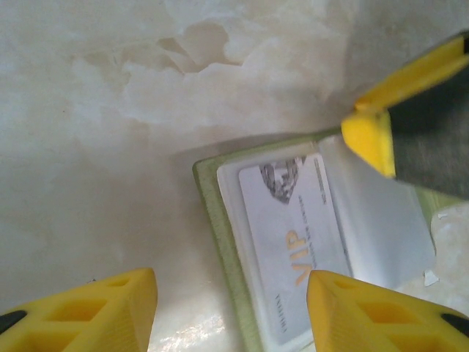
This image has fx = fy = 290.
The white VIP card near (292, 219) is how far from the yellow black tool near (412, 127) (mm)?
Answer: 68mm
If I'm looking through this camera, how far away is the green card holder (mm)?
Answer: 134mm
